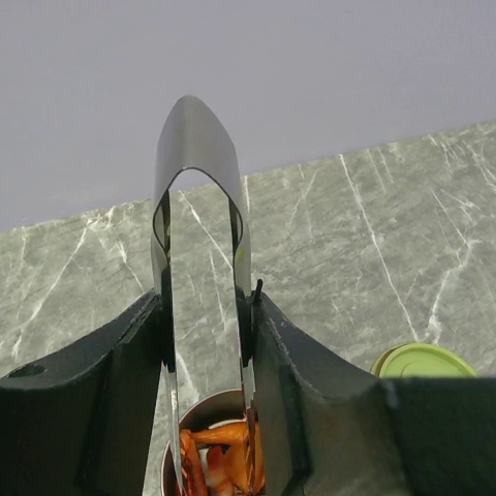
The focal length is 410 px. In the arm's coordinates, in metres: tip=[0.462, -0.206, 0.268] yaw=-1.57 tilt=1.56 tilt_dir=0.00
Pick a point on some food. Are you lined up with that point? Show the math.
Food: pixel (227, 441)
Where the gripper would land if it went straight down: (200, 441)
Offset right in the picture: about 0.022 m
Offset up in the picture: about 0.002 m
Picture right, in the arm's axes = (cos(yaw), sin(yaw)) = (cos(-1.57), sin(-1.57)) = (0.001, -1.000)
Picture up, in the arm's axes = (-sin(yaw), cos(yaw)) = (1.000, 0.001)
Move = offset right * picture right + offset up * picture up = 0.022 * (0.001, -1.000) + 0.002 * (1.000, 0.001) = (0.002, -0.022) m
New position = tip + move = (0.462, -0.206) + (0.002, -0.022) = (0.464, -0.228) m
Length of the move = sqrt(0.002^2 + (-0.022)^2) = 0.022 m
Lined up (within 0.02 m)? 0.022 >= 0.02, so no
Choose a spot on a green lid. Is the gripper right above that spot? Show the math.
Green lid: pixel (410, 361)
Where the gripper would land if it went straight down: (200, 441)
Offset right in the picture: about 0.201 m
Offset up in the picture: about 0.087 m
Picture right, in the arm's axes = (cos(yaw), sin(yaw)) = (cos(-1.57), sin(-1.57)) = (0.001, -1.000)
Picture up, in the arm's axes = (-sin(yaw), cos(yaw)) = (1.000, 0.001)
Move = offset right * picture right + offset up * picture up = 0.201 * (0.001, -1.000) + 0.087 * (1.000, 0.001) = (0.087, -0.201) m
New position = tip + move = (0.462, -0.206) + (0.087, -0.201) = (0.549, -0.407) m
Length of the move = sqrt(0.087^2 + (-0.201)^2) = 0.219 m
Lined up (within 0.02 m)? 0.219 >= 0.02, so no
